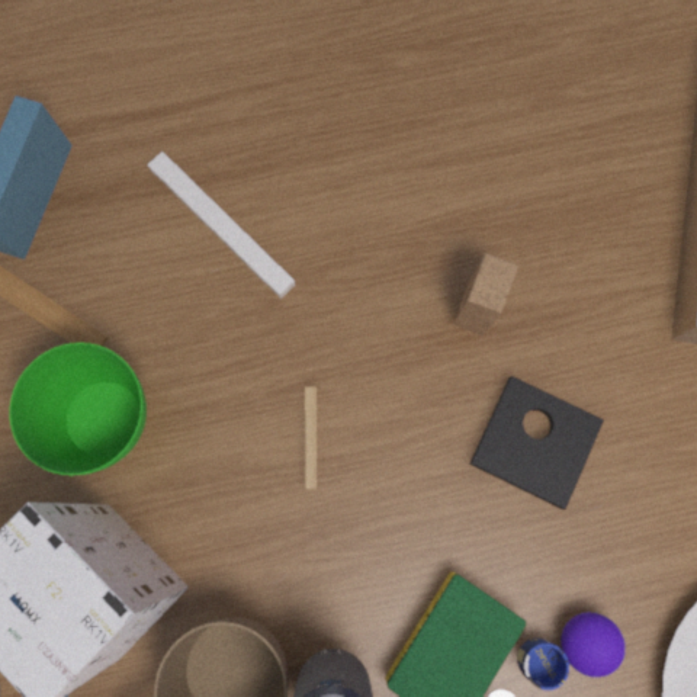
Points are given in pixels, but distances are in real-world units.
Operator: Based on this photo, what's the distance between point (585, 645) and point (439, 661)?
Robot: 10.0 cm
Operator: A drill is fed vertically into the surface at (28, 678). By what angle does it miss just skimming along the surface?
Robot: 90 degrees
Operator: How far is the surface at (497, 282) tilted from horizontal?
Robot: 0 degrees
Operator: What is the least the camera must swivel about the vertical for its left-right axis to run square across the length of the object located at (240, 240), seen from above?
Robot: 48 degrees
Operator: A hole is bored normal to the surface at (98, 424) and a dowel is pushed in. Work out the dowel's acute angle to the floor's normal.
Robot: 0 degrees
